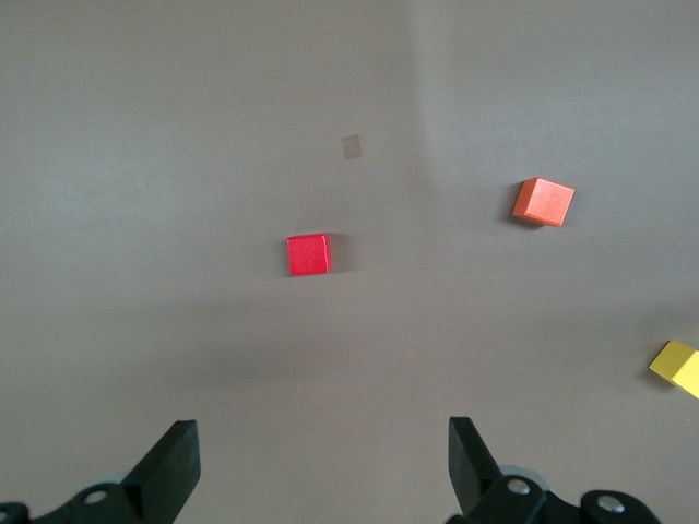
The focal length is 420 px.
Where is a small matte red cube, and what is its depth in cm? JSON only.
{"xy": [309, 250], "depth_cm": 54.3}
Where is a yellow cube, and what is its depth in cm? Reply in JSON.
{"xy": [675, 362], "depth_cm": 55.4}
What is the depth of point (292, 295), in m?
0.596
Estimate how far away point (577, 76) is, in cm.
54.7
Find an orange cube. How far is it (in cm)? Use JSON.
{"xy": [542, 204], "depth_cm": 52.4}
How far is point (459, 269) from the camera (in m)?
0.583
